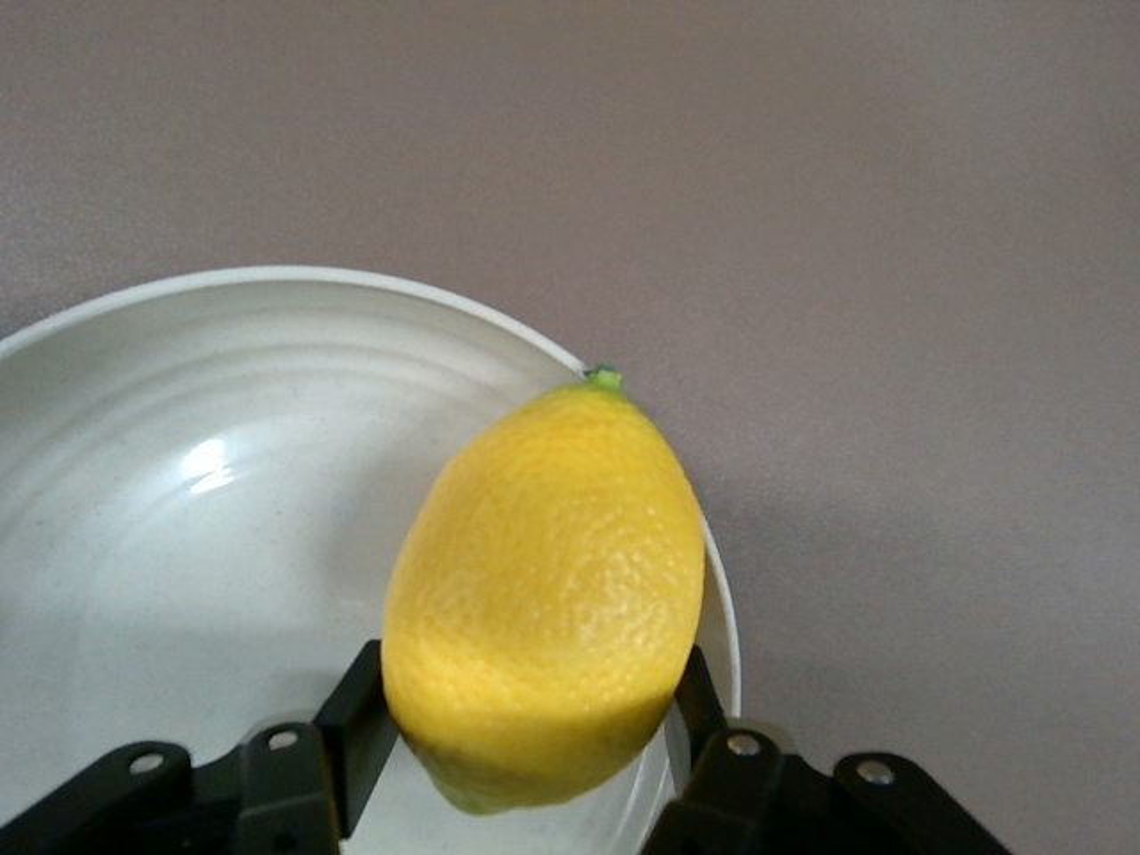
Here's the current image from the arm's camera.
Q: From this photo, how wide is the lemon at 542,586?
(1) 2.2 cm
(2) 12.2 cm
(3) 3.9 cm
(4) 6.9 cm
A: 4
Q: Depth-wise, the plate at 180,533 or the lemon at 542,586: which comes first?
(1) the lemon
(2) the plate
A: 1
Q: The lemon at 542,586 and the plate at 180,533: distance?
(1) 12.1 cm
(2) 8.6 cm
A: 2
